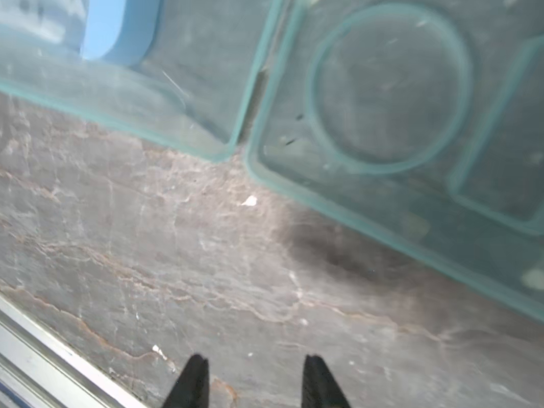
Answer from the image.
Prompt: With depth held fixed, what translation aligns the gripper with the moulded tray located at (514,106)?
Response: 75 millimeters to the right, 59 millimeters up

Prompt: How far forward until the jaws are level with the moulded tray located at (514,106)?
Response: approx. 38 millimeters

